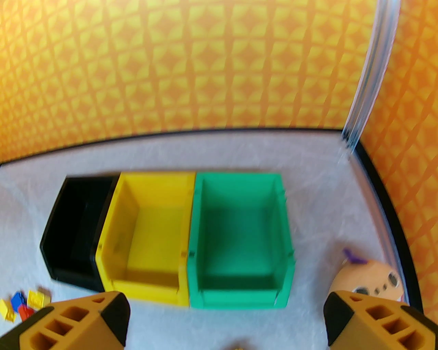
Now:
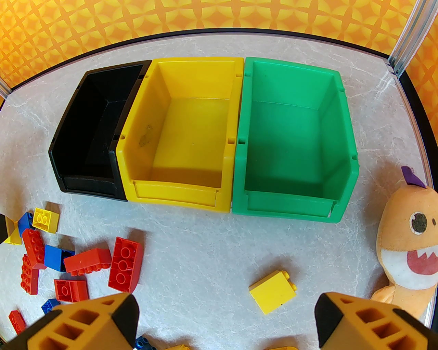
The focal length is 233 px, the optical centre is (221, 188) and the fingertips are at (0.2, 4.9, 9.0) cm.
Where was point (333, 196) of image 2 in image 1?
[278, 286]
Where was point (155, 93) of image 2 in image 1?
[125, 206]
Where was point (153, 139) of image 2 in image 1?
[125, 245]
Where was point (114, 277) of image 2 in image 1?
out of view
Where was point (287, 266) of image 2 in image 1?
[245, 345]
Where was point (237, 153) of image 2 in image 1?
[189, 263]
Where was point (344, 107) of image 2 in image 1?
[282, 209]
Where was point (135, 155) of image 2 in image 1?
[111, 259]
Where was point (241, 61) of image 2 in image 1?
[193, 176]
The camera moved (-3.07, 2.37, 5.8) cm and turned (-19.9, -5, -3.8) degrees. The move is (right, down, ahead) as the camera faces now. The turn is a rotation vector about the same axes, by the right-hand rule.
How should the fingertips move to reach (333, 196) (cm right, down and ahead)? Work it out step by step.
In image 1: (278, 286)
Lens distortion: too large to triangulate
Depth by eye: about 23.2 cm
Right of the camera: about 12.3 cm
Down from the camera: about 0.8 cm
Offset = (right, down, depth) - fingertips = (12.3, 0.8, 23.2) - (0.2, 4.9, 9.0) = (12.1, -4.1, 14.2) cm
Would closing now pinch that exact spot? no
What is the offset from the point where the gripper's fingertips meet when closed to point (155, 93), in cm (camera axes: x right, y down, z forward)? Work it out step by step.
In image 1: (125, 206)
Lens distortion: too large to triangulate
Depth by eye: about 26.6 cm
Right of the camera: about -8.3 cm
Down from the camera: about -12.1 cm
Offset = (right, down, depth) - fingertips = (-8.3, -12.1, 26.6) - (0.2, 4.9, 9.0) = (-8.5, -17.0, 17.6) cm
Would closing now pinch that exact spot? no
